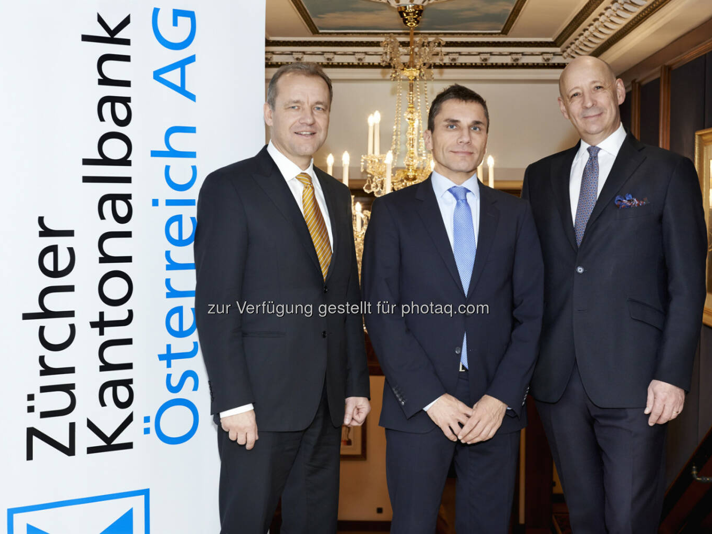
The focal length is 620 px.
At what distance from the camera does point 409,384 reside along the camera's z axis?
1.89 meters

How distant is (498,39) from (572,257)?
4.51 m

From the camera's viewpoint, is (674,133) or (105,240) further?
(674,133)

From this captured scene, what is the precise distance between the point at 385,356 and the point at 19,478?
1.17 metres

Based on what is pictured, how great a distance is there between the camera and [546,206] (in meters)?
2.11

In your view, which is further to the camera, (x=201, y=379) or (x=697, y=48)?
(x=697, y=48)

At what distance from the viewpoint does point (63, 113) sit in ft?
6.21

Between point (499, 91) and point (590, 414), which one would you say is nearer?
point (590, 414)

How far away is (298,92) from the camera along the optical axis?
1903 mm

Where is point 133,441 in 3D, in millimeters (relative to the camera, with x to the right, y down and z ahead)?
(-731, 572, 2051)

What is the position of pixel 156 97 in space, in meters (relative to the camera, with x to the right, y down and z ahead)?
(-0.65, -0.55, 2.04)

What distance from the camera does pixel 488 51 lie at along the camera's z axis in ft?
19.9

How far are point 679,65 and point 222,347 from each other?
4422 mm

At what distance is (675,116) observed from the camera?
15.7ft

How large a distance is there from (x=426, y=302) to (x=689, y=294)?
30.9 inches

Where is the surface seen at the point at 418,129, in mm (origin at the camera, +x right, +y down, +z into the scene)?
(605, -1320, 6019)

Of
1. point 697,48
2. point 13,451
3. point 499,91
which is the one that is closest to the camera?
point 13,451

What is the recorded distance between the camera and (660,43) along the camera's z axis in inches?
181

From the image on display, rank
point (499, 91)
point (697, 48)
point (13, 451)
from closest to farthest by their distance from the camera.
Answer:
1. point (13, 451)
2. point (697, 48)
3. point (499, 91)

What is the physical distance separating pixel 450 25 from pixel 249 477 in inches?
189

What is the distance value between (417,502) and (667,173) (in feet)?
4.17

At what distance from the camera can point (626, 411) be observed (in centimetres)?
194

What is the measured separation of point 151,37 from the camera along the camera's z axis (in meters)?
2.01
